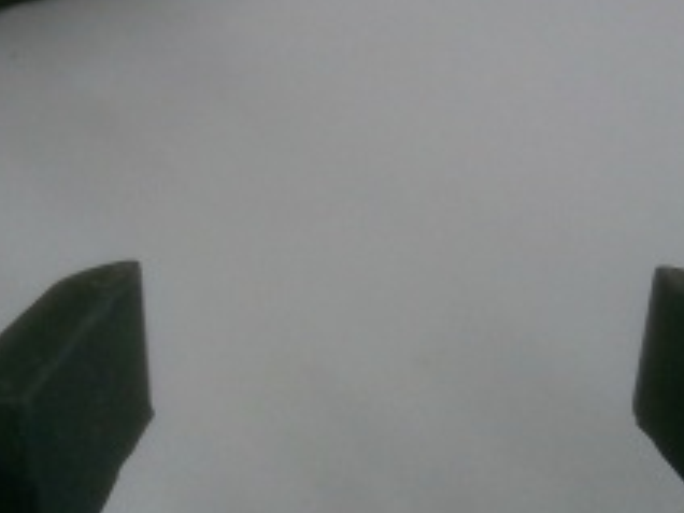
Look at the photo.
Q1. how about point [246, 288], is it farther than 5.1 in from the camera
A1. Yes

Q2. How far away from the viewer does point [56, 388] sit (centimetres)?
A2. It's about 7.2 cm away.

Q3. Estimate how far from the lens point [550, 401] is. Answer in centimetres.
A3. Depth: 21.2 cm.

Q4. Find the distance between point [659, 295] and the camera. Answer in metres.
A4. Somewhere near 0.094 m.

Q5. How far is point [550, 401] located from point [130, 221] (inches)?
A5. I'd say 6.2 in.

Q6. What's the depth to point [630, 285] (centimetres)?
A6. Approximately 24.6 cm.

